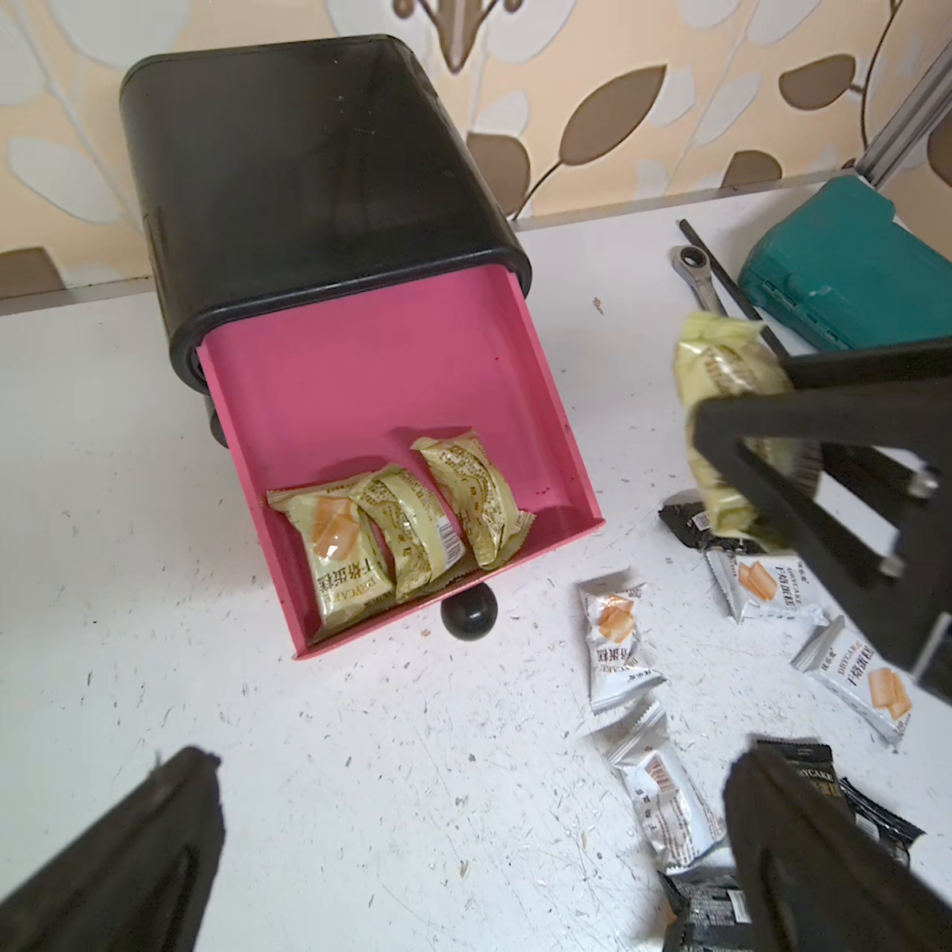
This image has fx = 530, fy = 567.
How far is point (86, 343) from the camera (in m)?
0.44
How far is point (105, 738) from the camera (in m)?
0.32
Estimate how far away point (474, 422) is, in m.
0.32
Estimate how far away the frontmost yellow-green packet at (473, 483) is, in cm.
27.9
